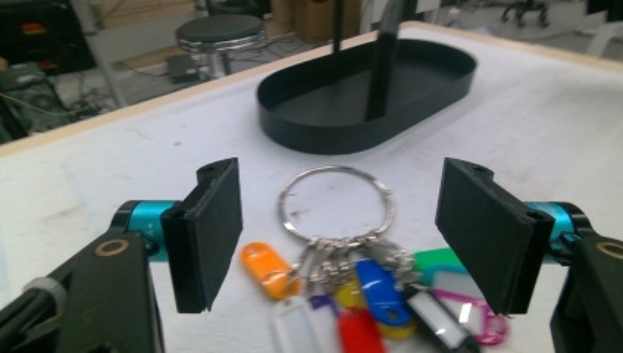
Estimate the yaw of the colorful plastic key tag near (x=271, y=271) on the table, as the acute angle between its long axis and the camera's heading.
37°
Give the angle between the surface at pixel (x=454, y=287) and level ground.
7°
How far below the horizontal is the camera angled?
39°
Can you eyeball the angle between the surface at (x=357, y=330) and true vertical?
87°
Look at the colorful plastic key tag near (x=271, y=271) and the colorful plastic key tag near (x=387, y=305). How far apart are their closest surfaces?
3 cm
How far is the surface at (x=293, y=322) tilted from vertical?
78°
